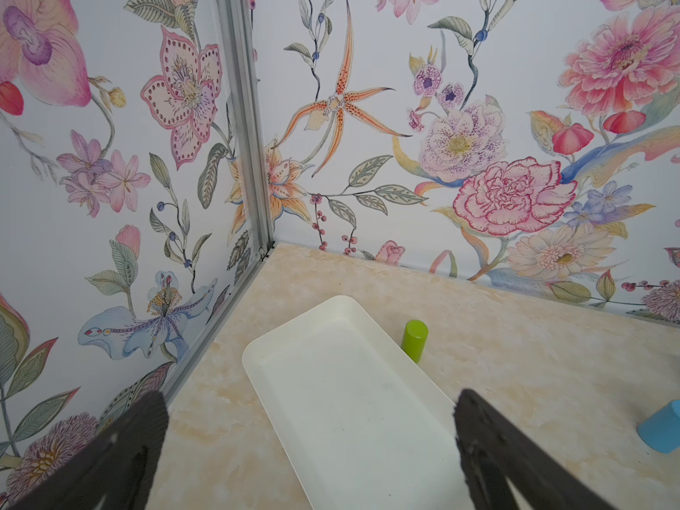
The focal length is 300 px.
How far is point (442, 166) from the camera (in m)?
0.481
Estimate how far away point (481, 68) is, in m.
0.397
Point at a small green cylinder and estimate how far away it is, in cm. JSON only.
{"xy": [416, 329], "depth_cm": 39.9}
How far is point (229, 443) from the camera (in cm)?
34.8
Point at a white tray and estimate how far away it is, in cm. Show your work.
Position in the image: (361, 415)
Opposite edges: (289, 458), (436, 386)
Apparent size = √((436 - 289)² + (458 - 386)²) = 164 px
True size ≈ 19.1 cm
Depth = focal length × true size / apparent size = 300 × 19.1 / 164 = 34.9 cm
